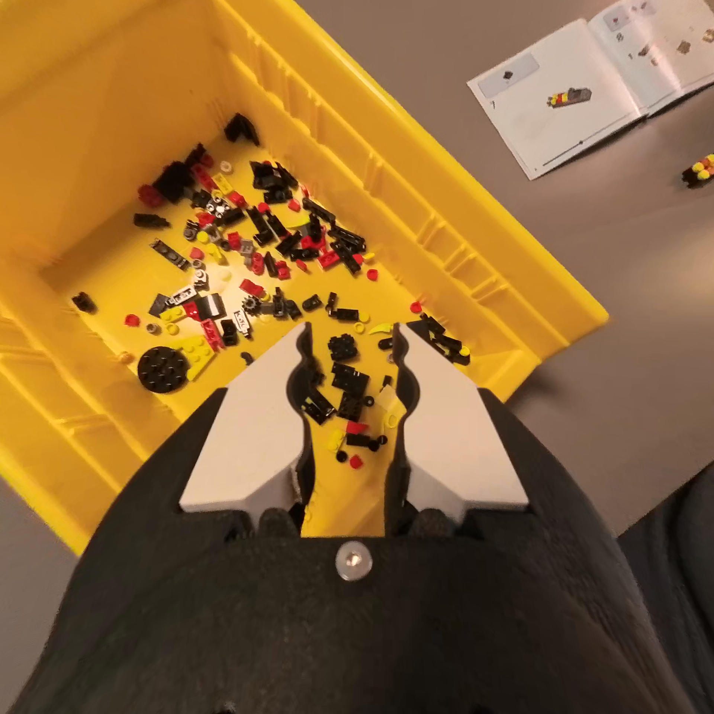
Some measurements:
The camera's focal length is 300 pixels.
Seen from the camera, the spot at (419, 621) lies at a depth of 4.4 centimetres.
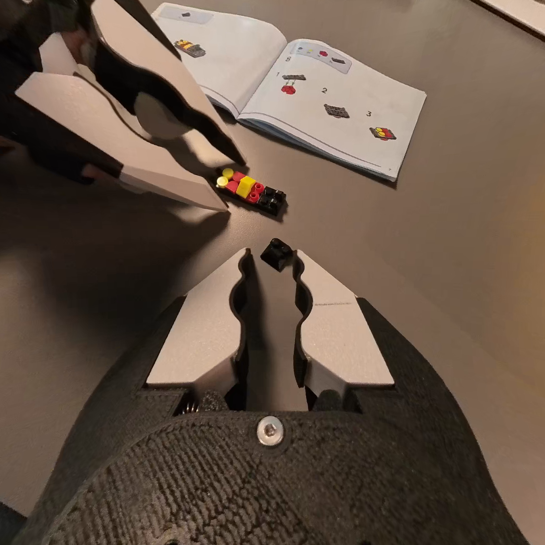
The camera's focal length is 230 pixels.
Seen from the camera, the spot at (139, 215) lies at a depth of 16.1 centimetres.
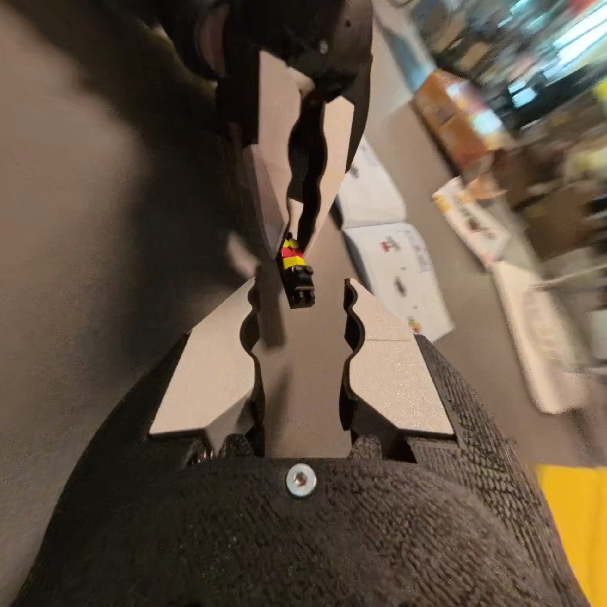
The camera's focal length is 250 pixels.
Seen from the camera, the spot at (188, 109) lies at a depth of 19.8 centimetres.
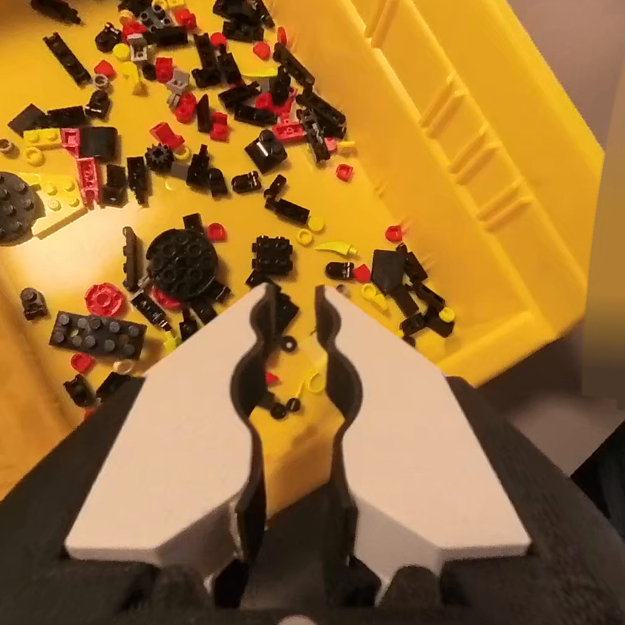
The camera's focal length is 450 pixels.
Seen from the camera, the spot at (31, 123) lies at a depth of 21.5 centimetres.
